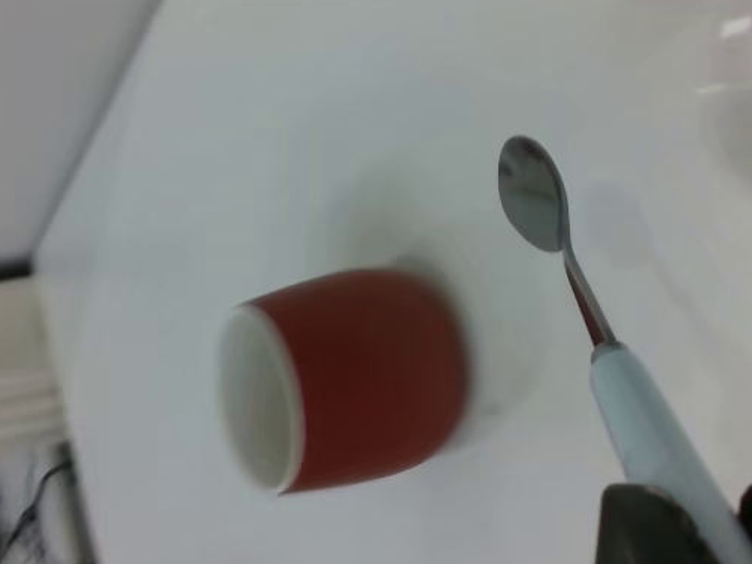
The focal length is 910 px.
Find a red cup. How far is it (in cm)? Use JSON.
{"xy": [343, 369], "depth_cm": 35.5}
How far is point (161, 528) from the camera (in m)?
0.766
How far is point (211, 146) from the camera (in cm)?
57.4
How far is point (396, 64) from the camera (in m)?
0.403
